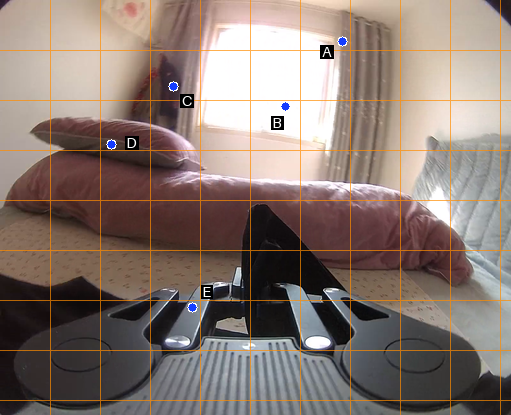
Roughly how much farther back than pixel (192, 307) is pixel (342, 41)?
177.7 centimetres
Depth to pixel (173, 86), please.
219.8 centimetres
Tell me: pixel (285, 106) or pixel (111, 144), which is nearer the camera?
pixel (111, 144)
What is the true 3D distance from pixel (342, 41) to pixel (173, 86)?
185.0 centimetres
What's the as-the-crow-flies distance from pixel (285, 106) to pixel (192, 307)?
252.2 centimetres
